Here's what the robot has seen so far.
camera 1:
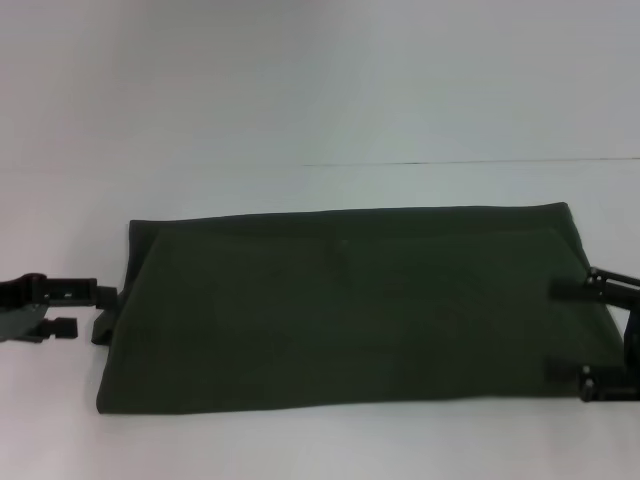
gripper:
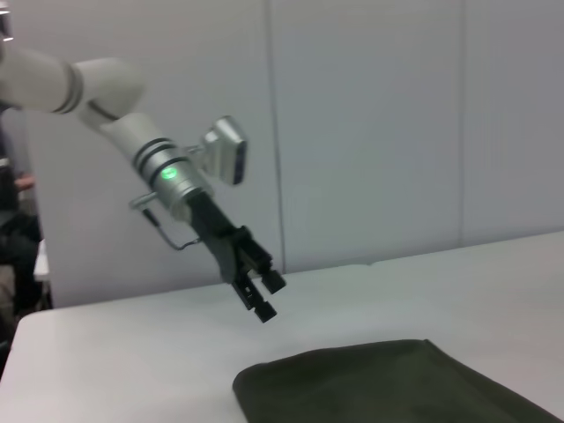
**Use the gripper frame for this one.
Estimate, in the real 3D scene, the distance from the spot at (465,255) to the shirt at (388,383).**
About 53.9 centimeters

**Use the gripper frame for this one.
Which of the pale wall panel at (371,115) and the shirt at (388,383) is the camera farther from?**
The pale wall panel

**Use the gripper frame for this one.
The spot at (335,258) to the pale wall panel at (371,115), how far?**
About 27.8 centimeters

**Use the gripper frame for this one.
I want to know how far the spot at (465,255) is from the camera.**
About 103.7 centimeters

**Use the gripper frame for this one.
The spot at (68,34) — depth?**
About 78.0 centimeters

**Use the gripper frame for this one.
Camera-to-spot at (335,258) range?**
About 102.3 centimeters

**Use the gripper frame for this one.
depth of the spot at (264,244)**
About 96.8 centimeters

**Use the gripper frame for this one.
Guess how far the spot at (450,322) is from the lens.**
About 73.1 centimeters

